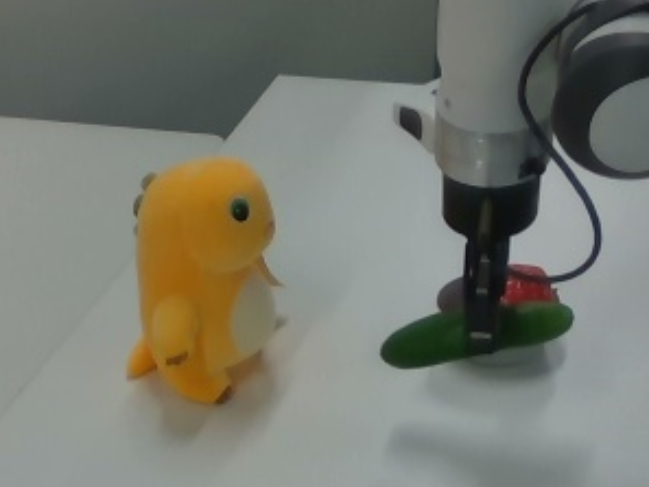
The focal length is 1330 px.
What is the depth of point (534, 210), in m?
1.035
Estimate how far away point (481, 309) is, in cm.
105.8
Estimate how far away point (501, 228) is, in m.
1.027
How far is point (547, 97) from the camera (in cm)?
95.7
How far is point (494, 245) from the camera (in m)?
1.039
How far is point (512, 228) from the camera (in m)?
1.030
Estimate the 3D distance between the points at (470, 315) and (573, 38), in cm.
24.7
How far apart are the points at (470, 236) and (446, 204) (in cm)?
3.2
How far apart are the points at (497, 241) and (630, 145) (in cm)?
19.4
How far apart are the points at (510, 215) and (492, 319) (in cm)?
8.9
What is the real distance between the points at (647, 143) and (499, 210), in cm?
17.8
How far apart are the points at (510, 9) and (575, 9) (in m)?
0.051
